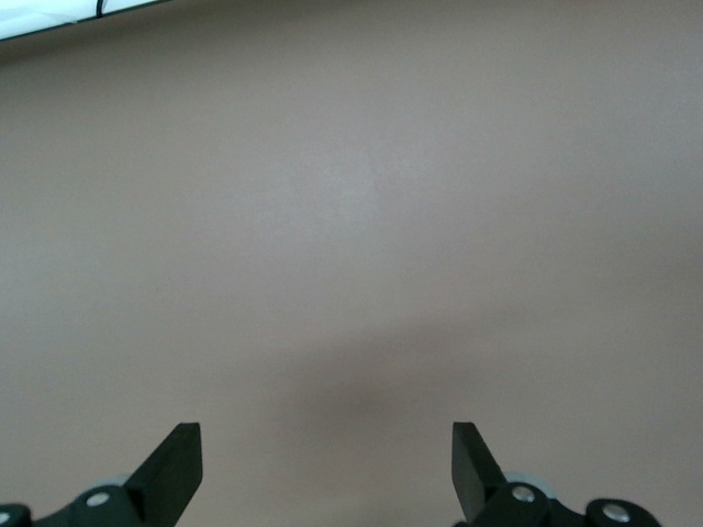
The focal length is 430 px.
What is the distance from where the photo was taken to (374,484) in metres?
0.577

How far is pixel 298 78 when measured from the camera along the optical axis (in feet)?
1.811

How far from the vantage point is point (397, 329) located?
56.5 cm

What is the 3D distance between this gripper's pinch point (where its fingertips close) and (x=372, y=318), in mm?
403

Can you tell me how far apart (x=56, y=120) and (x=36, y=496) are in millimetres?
520

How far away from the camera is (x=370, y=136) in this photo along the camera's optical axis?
21.77 inches

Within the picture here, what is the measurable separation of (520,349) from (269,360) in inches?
13.15

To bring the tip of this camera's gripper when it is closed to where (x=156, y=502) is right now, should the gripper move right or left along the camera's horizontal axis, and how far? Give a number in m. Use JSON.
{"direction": "left", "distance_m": 0.045}

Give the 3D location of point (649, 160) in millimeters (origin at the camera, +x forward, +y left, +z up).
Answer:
(545, -381, 139)

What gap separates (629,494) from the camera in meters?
0.567

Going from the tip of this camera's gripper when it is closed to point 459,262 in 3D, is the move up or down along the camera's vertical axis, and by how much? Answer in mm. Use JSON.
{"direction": "up", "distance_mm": 69}

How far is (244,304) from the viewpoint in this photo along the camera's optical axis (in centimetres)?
56.9

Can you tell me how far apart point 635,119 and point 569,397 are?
1.225 feet

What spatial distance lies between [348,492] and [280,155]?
1.521 ft

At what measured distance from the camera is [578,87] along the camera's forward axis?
543 millimetres

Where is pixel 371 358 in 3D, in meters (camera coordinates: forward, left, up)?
(0.568, -0.023, -0.120)

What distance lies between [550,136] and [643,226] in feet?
0.553

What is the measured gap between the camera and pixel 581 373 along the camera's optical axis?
56.2 centimetres

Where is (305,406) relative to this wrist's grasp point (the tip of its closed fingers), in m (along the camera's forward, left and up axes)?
(0.410, 0.056, -0.125)

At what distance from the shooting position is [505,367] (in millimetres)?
564

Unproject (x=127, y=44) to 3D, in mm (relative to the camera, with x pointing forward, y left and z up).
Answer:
(557, 300, 296)

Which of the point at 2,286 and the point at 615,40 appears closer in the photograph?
the point at 615,40

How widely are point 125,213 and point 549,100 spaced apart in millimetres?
577
